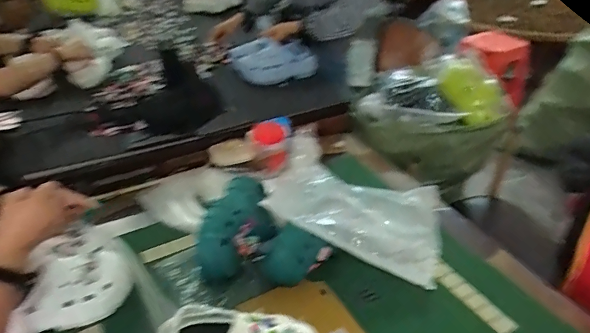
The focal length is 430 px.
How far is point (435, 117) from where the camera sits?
1239 mm

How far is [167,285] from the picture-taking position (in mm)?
864

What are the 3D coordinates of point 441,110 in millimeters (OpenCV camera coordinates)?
(436, -167, 1263)

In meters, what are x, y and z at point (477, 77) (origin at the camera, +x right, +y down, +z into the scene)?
(0.546, -0.265, 1.272)

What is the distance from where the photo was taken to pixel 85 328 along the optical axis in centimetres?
77.3

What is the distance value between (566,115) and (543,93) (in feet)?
0.493

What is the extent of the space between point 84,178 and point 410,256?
80.5 centimetres

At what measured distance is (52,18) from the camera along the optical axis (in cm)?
181.4

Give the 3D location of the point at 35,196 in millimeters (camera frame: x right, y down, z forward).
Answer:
(-387, 45, 635)

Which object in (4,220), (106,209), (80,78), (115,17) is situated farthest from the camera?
(115,17)

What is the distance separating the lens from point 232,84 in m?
1.349

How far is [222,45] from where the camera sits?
62.63 inches

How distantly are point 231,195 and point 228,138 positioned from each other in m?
0.315

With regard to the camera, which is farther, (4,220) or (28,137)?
(28,137)

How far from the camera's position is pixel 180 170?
45.01 inches

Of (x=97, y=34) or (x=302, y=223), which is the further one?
(x=97, y=34)

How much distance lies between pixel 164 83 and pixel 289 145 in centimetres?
52.4

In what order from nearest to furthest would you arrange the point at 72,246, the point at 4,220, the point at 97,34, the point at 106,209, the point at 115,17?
the point at 4,220 → the point at 72,246 → the point at 106,209 → the point at 97,34 → the point at 115,17

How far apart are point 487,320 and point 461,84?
0.731 metres

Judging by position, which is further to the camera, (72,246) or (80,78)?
(80,78)

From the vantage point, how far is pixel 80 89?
1326 millimetres

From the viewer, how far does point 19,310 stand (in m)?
0.705

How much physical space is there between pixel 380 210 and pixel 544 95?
1.550m
